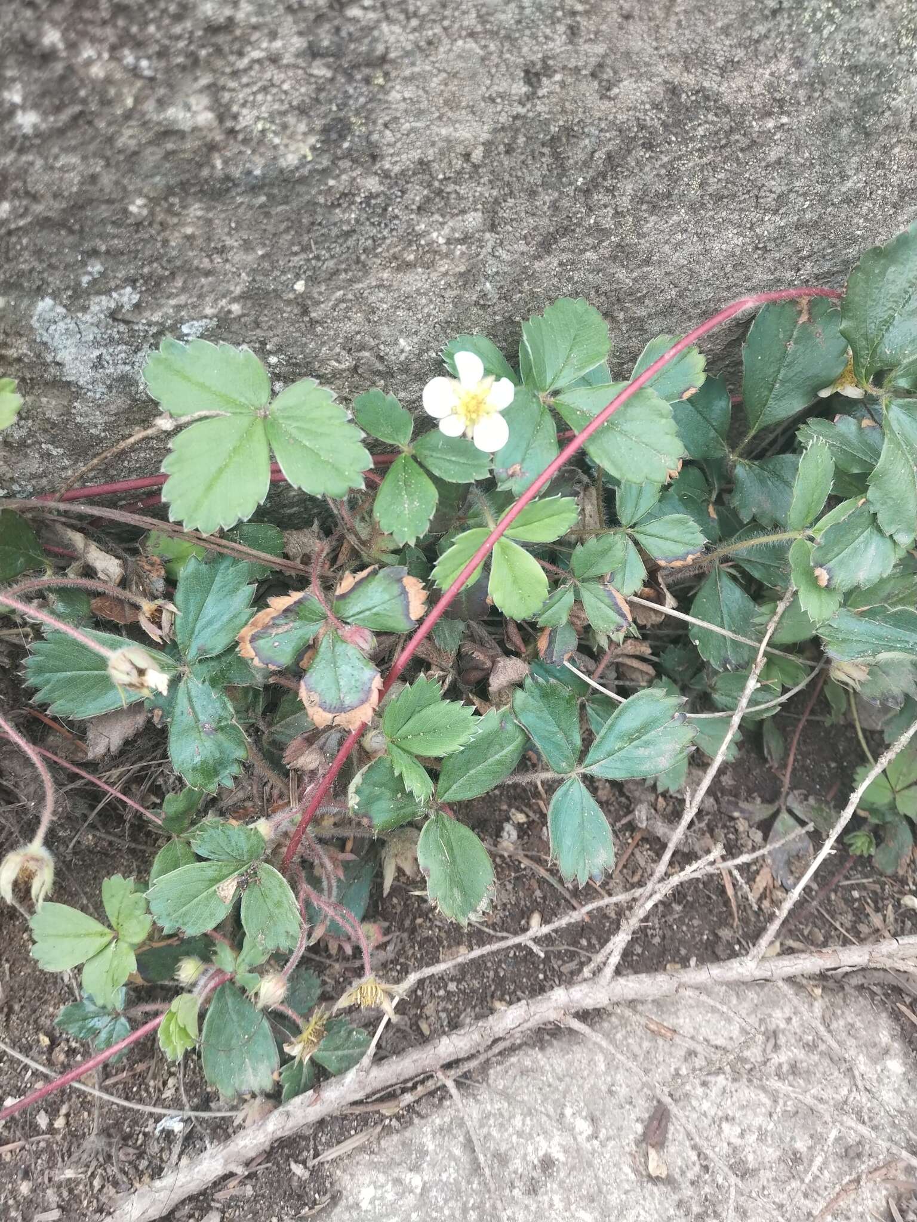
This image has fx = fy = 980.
**Question:** what is distance of the green leaflet near (790,358) to the camera
Use inches. Roughly is fine. Use a full sentence.
**Answer:** Judging by eye, the green leaflet near (790,358) is 9 inches from the camera.

**Question:** Find the depth of the white flower. Use inches. Roughly is fine. Use a full sentence.
**Answer:** Judging by eye, the white flower is 8 inches from the camera.

**Question:** How far from the camera would you say the surface at (577,855) is (inches)? Roughly is fine. Use a full sentence.
**Answer:** Along the camera's viewing axis, the surface at (577,855) is 9 inches out.

